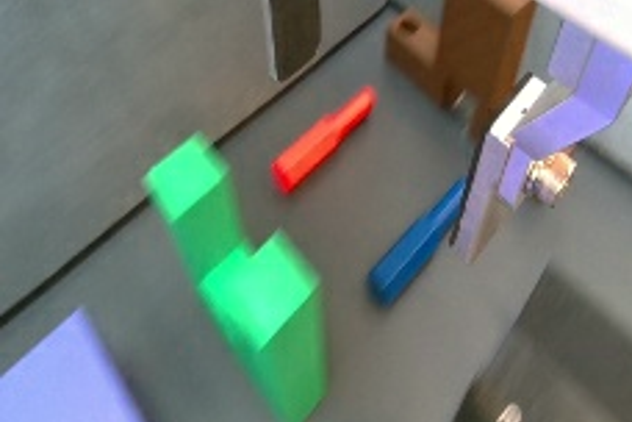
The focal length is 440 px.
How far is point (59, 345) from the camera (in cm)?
23.0
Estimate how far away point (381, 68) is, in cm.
41.8
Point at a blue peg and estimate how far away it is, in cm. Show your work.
Position in the image: (422, 245)
Edges: (408, 228), (434, 252)
Size in the image = sqrt((434 - 408)^2 + (252 - 228)^2) = 35 px
Actual size ≈ 2.4 cm
Distance from the camera = focal length * actual size / size in the image = 440 * 2.4 / 35 = 30.2 cm
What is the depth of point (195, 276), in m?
0.25
